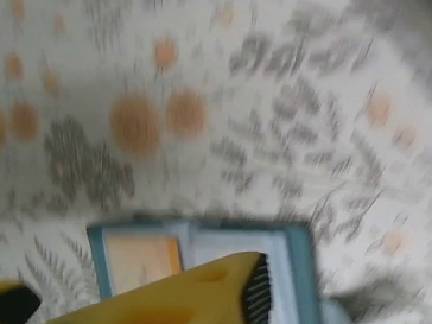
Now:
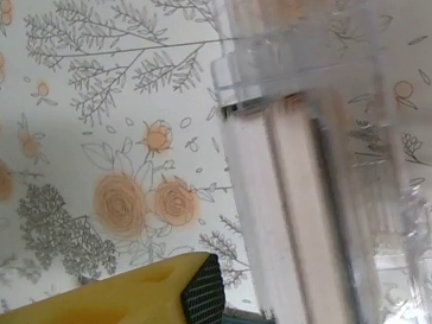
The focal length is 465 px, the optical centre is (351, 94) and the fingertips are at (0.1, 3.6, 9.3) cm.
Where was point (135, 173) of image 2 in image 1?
[147, 91]
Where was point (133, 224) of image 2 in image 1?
[148, 143]
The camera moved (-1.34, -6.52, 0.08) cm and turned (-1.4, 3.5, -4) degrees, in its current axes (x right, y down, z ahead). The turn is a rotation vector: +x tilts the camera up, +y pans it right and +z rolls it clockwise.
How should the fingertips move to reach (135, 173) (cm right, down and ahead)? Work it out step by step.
Same point in image 1: (147, 91)
Lens distortion: small
Corrected for the turn = (147, 91) rotated by (1.4, -3.5, 4) degrees = (113, 64)
Disparity in y = 64 - 173 = -109 px
Pixels from centre = 64 - 94 = -30 px
Depth = (focal length · move down - pixels from centre · move ahead) / disparity = (465 · (-6.52) - (-30) · 0.08) / (-109) = (-3031.8 - (-2.4)) / (-109) = -3029.4 / (-109) = 27.8 cm
Right of the camera = (x - centre x) · depth / focal length = (135 - 351) · 27.8 / 465 = -12.9 cm
Down from the camera = (y - centre y) · depth / focal length = (173 - 94) · 27.8 / 465 = 4.7 cm
Offset = (right, down, depth) - fingertips = (-12.9, 4.7, 27.8) - (0.1, 3.6, 9.3) = (-13.0, 1.1, 18.5) cm
Would the fingertips close on that exact spot? no
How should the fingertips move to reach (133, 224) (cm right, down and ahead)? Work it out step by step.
Same point in image 1: (148, 143)
Lens distortion: small
Corrected for the turn = (148, 143) rotated by (1.4, -3.5, 4) degrees = (111, 117)
Disparity in y = 117 - 224 = -107 px
Pixels from centre = 117 - 94 = 23 px
Depth = (focal length · move down - pixels from centre · move ahead) / disparity = (465 · (-6.52) - 23 · 0.08) / (-107) = (-3031.8 - 1.84) / (-107) = -3033.64 / (-107) = 28.4 cm
Right of the camera ≈ -13.4 cm
Down from the camera ≈ 8.0 cm
Offset = (right, down, depth) - fingertips = (-13.4, 8.0, 28.4) - (0.1, 3.6, 9.3) = (-13.5, 4.4, 19.1) cm
Would the fingertips close on that exact spot? no
